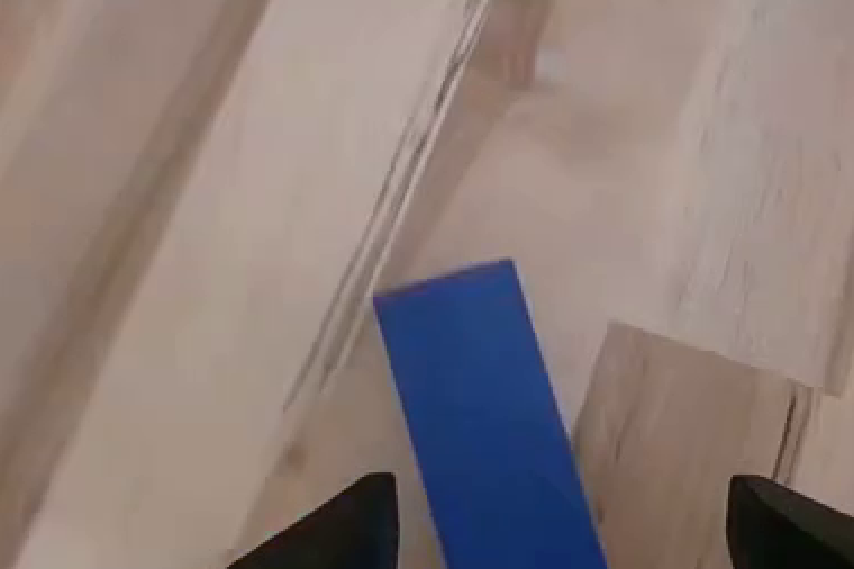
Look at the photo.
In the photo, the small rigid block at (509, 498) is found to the left of the gripper.
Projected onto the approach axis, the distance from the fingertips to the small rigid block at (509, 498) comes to 0.010 m.
